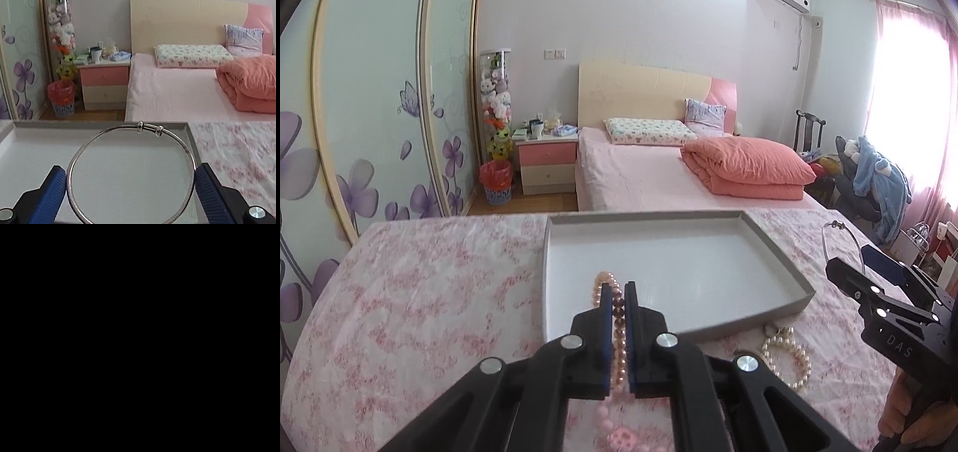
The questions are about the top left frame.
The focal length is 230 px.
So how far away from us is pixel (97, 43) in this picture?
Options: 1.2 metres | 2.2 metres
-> 2.2 metres
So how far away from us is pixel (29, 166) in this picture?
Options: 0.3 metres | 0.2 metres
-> 0.3 metres
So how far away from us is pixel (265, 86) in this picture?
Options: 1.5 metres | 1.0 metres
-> 1.0 metres
